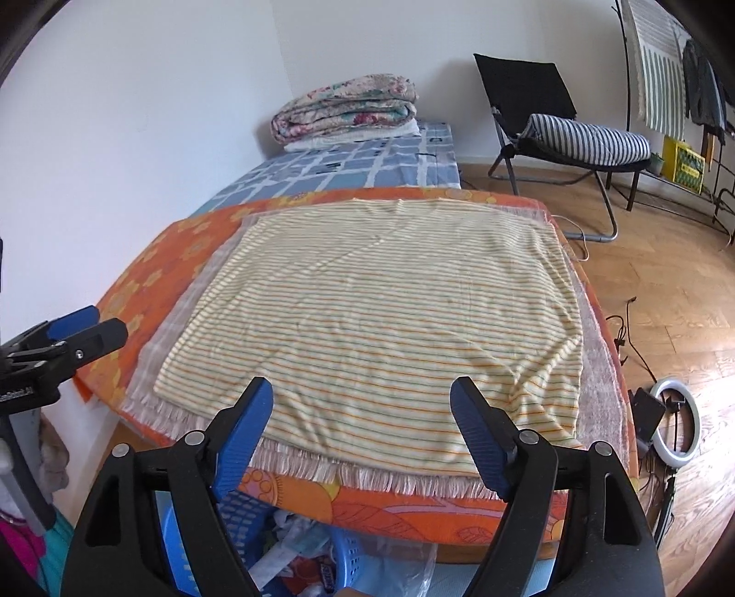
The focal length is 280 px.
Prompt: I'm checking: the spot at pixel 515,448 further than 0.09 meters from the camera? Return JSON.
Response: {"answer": false}

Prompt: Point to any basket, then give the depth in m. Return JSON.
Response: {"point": [234, 519], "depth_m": 0.324}

